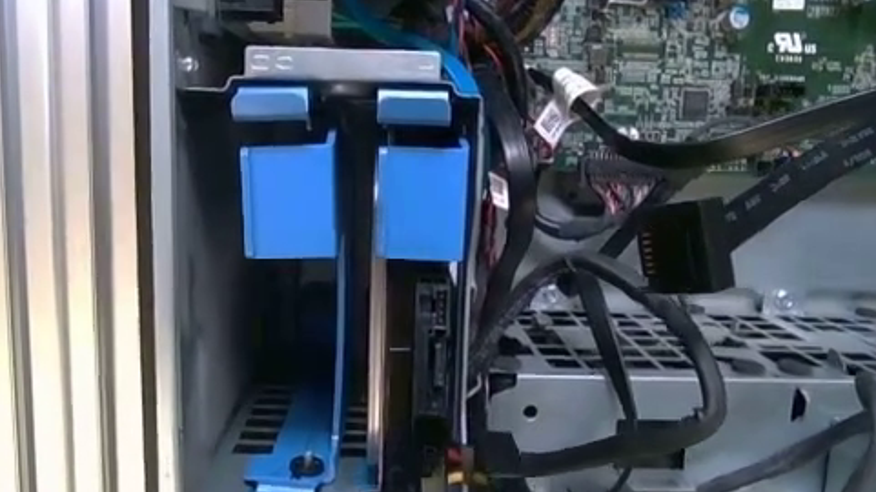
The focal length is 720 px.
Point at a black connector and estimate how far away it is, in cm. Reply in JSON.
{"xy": [683, 239], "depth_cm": 10.9}
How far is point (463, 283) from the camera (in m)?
0.18
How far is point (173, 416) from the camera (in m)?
0.16
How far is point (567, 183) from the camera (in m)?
0.30
